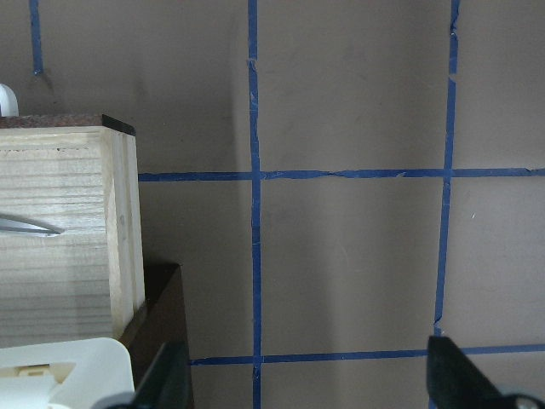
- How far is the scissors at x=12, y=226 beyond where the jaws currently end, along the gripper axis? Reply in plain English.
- It's 196 mm.
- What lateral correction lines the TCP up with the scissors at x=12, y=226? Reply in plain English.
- Just about 248 mm to the left.
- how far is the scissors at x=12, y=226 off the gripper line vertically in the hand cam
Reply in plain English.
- I'd say 17 mm up.
